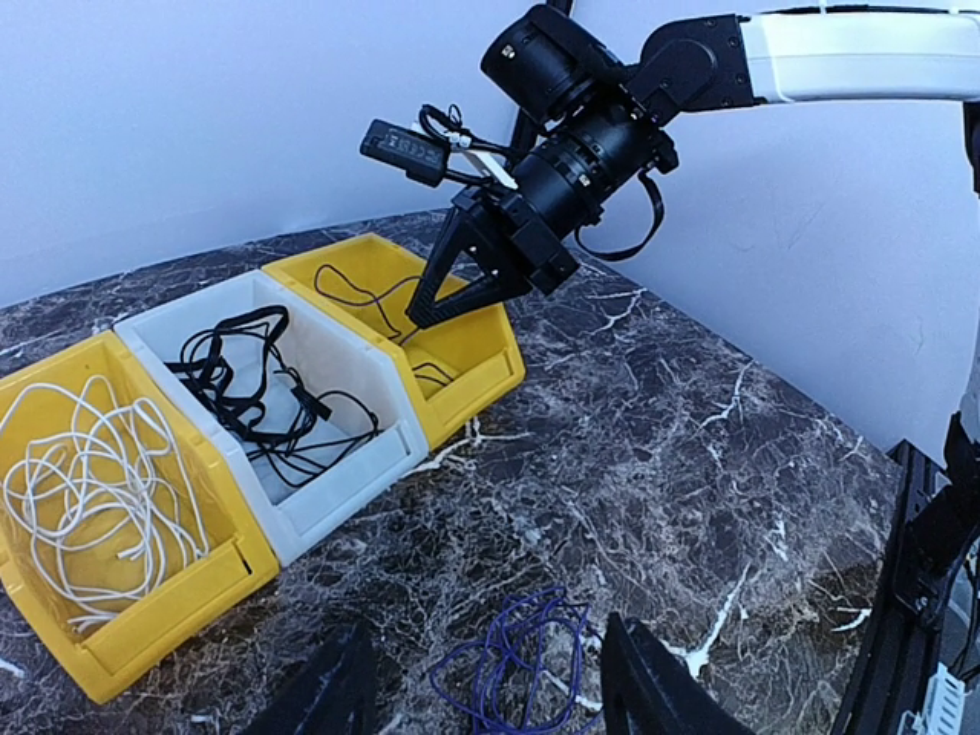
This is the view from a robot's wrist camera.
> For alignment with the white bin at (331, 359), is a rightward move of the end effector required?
Nope
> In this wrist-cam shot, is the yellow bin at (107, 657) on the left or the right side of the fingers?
Left
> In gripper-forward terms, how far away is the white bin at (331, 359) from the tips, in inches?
~9.5 inches
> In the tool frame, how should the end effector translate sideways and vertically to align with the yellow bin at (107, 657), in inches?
Left by 6.4 inches, down by 3.7 inches
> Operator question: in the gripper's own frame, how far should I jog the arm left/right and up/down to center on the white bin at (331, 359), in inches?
Left by 3.9 inches, down by 1.6 inches
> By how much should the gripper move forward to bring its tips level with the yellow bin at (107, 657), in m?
~0.037 metres
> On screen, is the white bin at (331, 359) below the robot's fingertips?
Nope
